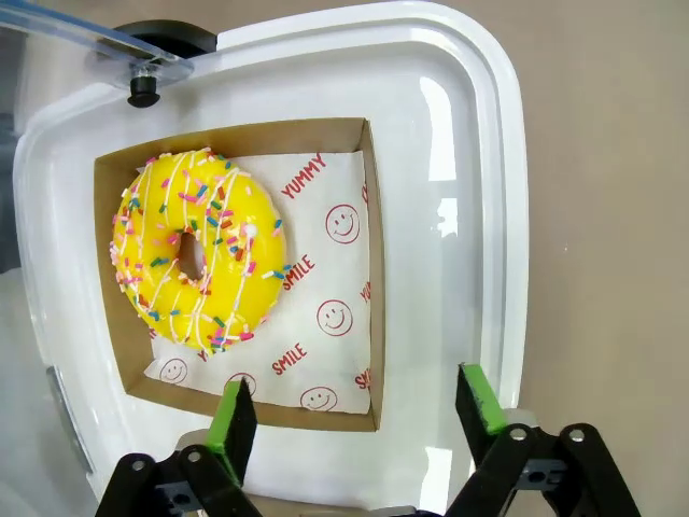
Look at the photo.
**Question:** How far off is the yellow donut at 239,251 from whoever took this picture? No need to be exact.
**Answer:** about 153 mm

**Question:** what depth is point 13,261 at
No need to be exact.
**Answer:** about 200 mm

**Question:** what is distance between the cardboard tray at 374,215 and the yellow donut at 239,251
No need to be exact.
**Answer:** about 59 mm

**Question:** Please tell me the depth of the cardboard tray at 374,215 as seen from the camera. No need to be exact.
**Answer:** about 166 mm

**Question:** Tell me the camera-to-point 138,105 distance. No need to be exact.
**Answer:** about 149 mm

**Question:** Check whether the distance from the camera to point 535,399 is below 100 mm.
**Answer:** no

